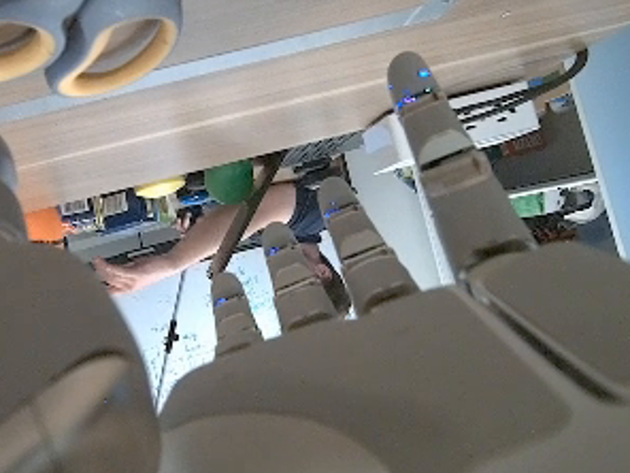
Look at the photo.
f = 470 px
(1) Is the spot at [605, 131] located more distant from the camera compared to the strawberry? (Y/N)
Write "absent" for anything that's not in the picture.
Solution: absent
(2) At which pixel can you see the scissors, and how far away, in cm? Write "absent" for anything that's not in the picture.
Solution: [88, 5], 12.4 centimetres
(3) How much is the distance from the spot at [418, 231] to the spot at [105, 28] (cm)?
Solution: 239.8
